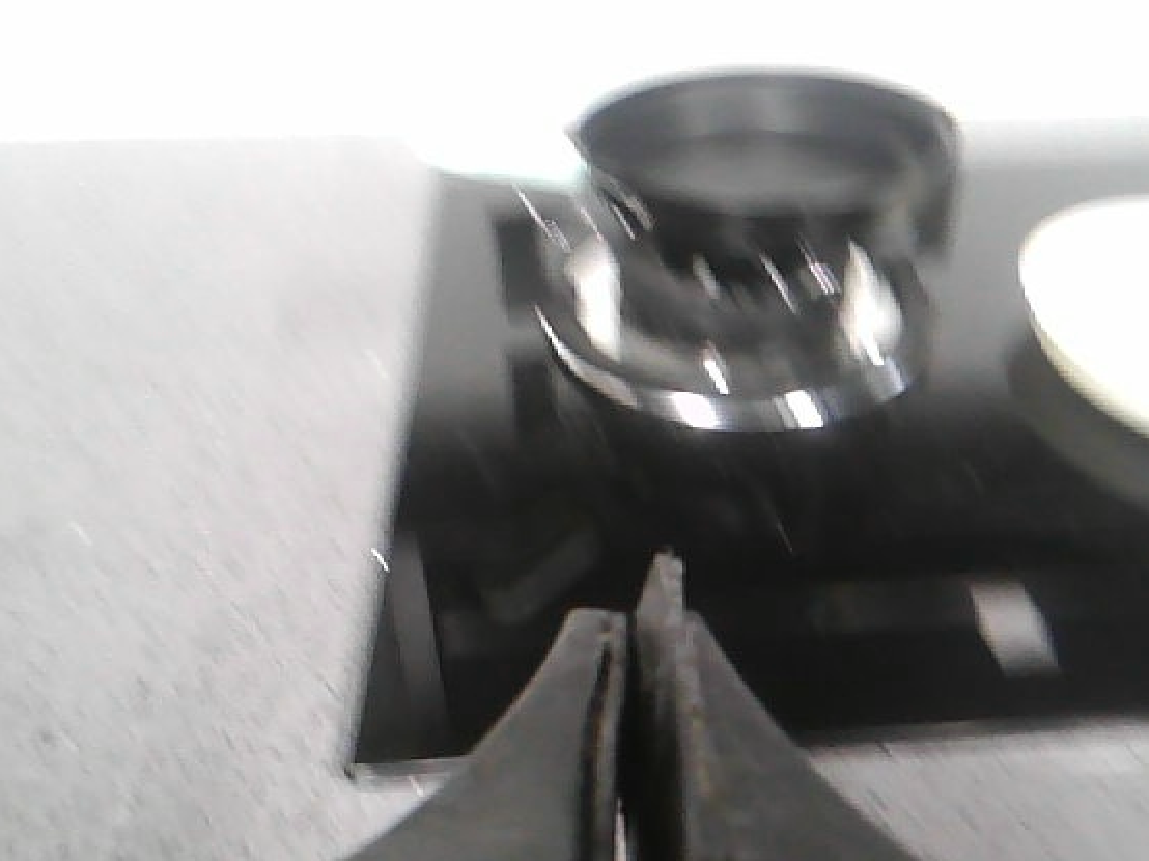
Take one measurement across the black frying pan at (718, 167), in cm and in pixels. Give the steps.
Actual size ≈ 14.3 cm
Edge pixels: (593, 176), (954, 148)
Size in pixels = √((954 − 593)² + (176 − 148)²) = 362 px
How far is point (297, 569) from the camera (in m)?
0.351
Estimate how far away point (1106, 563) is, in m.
0.349
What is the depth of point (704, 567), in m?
0.344
